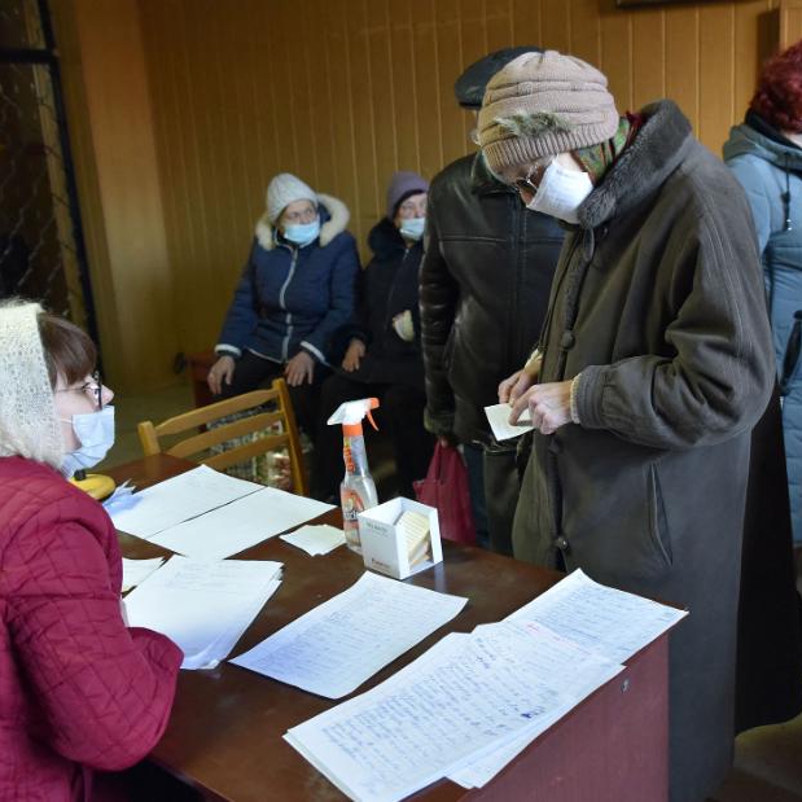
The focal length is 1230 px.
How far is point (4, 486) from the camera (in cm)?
139.5
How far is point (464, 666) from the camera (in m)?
1.567
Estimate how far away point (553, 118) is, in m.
1.743
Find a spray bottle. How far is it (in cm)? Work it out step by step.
Pixel: (355, 467)
Opposite edges: (355, 401), (355, 553)
Apparent size = 553 - 401 = 152 px
Physical size ≈ 23.6 cm
Depth = focal length * physical size / apparent size = 1230 * 23.6 / 152 = 191.0 cm
